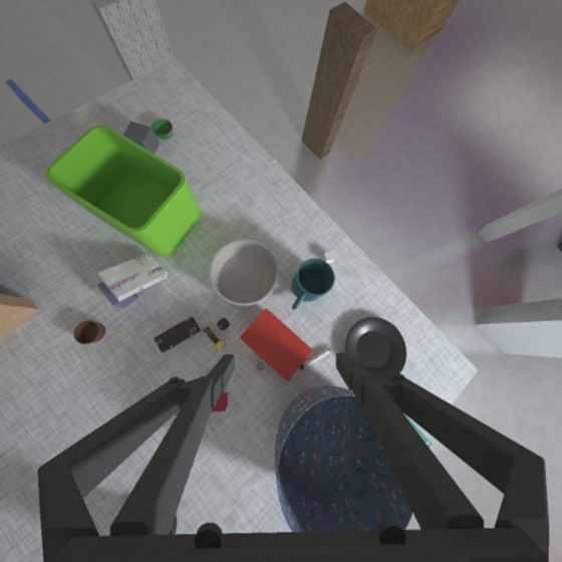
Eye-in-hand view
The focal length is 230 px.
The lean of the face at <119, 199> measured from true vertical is 90 degrees.
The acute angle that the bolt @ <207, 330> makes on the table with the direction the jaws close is 49 degrees.
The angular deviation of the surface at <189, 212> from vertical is 0 degrees.
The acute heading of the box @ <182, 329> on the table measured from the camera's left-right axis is 33 degrees.
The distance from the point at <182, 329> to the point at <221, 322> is 3.2 in.
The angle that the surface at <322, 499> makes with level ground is 78 degrees.
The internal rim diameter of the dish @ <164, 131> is 1.9 in.
